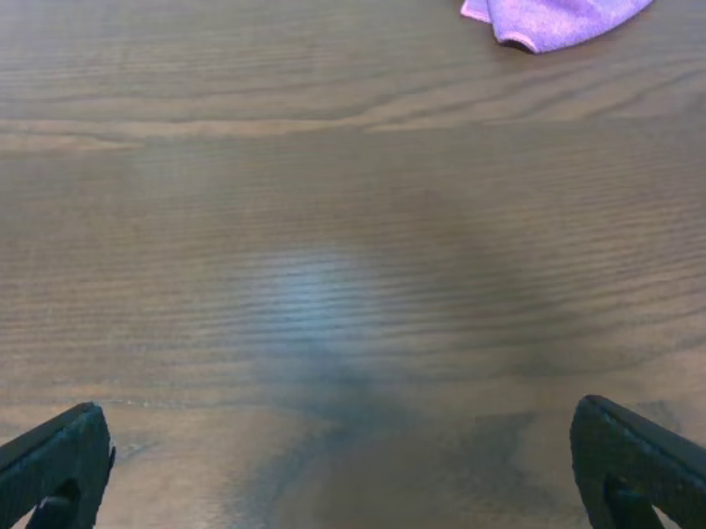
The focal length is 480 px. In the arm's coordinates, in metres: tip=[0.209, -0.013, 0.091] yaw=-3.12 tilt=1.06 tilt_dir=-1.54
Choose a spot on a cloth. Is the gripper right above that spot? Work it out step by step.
Cloth: at (547, 24)
Where the gripper would land: (333, 515)
Gap right in the image ≈ 0.152 m
Gap up in the image ≈ 0.308 m
Image right, in the arm's axes = (cos(yaw), sin(yaw)) = (cos(-3.12), sin(-3.12)) = (-1.000, -0.022)
Image up, in the arm's axes = (-sin(yaw), cos(yaw)) = (0.022, -1.000)
Move = gap right * image right + gap up * image up = 0.152 * (-1.000, -0.022) + 0.308 * (0.022, -1.000) = (-0.145, -0.311) m
New position = tip + move = (0.209, -0.013) + (-0.145, -0.311) = (0.064, -0.324) m
Length of the move = sqrt((-0.145)^2 + (-0.311)^2) = 0.343 m
Lined up (within 0.02 m)? 0.343 >= 0.02, so no
